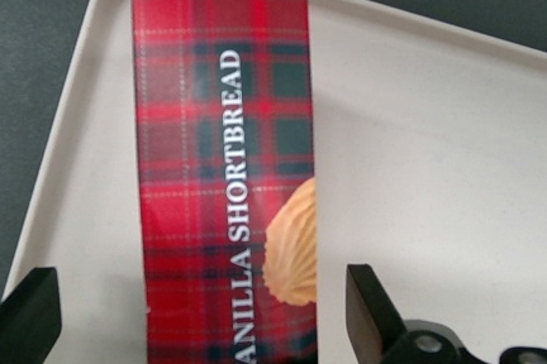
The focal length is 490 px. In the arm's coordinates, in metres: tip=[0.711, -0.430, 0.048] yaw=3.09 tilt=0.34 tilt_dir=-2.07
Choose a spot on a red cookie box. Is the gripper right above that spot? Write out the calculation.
Red cookie box: at (222, 182)
Spot straight below the gripper: (198, 268)
Offset right in the image ≈ 0.002 m
Offset up in the image ≈ 0.029 m
Image right, in the arm's axes = (cos(yaw), sin(yaw)) = (cos(3.09), sin(3.09)) = (-0.999, 0.052)
Image up, in the arm's axes = (-sin(yaw), cos(yaw)) = (-0.052, -0.999)
Move = offset right * image right + offset up * image up = 0.002 * (-0.999, 0.052) + 0.029 * (-0.052, -0.999) = (-0.004, -0.029) m
New position = tip + move = (0.711, -0.430) + (-0.004, -0.029) = (0.707, -0.459) m
Length of the move = sqrt((-0.004)^2 + (-0.029)^2) = 0.029 m
Lined up (within 0.02 m)? 0.029 >= 0.02, so no
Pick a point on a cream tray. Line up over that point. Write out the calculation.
Cream tray: at (460, 157)
Spot straight below the gripper: (198, 268)
Offset right in the image ≈ 0.122 m
Offset up in the image ≈ 0.038 m
Image right, in the arm's axes = (cos(yaw), sin(yaw)) = (cos(3.09), sin(3.09)) = (-0.999, 0.052)
Image up, in the arm's axes = (-sin(yaw), cos(yaw)) = (-0.052, -0.999)
Move = offset right * image right + offset up * image up = 0.122 * (-0.999, 0.052) + 0.038 * (-0.052, -0.999) = (-0.124, -0.032) m
New position = tip + move = (0.711, -0.430) + (-0.124, -0.032) = (0.587, -0.462) m
Length of the move = sqrt((-0.124)^2 + (-0.032)^2) = 0.128 m
Lined up to begin with (within 0.02 m)? 0.128 >= 0.02, so no
